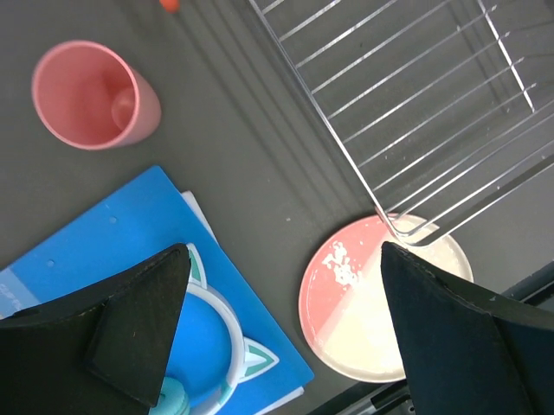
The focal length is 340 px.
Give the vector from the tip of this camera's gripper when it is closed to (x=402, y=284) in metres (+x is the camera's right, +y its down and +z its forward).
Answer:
(0.042, 0.008, -0.029)

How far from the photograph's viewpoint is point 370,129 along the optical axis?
373mm

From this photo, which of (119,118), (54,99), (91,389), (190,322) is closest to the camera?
(91,389)

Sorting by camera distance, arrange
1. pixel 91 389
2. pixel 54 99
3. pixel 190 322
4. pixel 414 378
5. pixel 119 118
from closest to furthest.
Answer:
pixel 91 389
pixel 414 378
pixel 54 99
pixel 119 118
pixel 190 322

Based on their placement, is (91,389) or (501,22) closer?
(91,389)

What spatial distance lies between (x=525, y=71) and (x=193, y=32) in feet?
1.198

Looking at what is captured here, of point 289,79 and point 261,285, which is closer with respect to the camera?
point 289,79

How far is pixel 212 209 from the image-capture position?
0.377 m

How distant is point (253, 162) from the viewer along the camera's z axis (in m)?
0.371

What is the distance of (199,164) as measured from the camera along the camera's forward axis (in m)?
0.368

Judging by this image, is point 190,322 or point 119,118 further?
point 190,322

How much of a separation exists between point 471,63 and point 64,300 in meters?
0.428

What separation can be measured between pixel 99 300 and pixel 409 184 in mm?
361

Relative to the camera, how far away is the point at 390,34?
35.9 centimetres

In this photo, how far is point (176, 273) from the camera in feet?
0.436

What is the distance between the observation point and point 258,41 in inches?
13.85

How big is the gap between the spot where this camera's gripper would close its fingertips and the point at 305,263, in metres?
0.250

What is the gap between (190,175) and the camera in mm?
370

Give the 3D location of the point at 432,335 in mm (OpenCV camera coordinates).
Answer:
(43, 37, 96)

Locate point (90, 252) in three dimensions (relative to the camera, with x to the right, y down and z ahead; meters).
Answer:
(-0.210, 0.049, 0.369)

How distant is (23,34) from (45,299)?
280 mm

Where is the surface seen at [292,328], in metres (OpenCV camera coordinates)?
(0.013, 0.146, 0.407)

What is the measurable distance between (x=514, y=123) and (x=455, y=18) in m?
0.135

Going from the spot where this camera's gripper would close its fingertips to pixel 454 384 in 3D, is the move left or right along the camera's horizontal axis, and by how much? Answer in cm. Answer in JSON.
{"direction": "right", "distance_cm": 4.2}

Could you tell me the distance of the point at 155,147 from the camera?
1.190ft

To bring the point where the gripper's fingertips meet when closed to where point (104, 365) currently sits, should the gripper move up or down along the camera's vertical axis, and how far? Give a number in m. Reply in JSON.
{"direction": "down", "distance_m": 0.019}
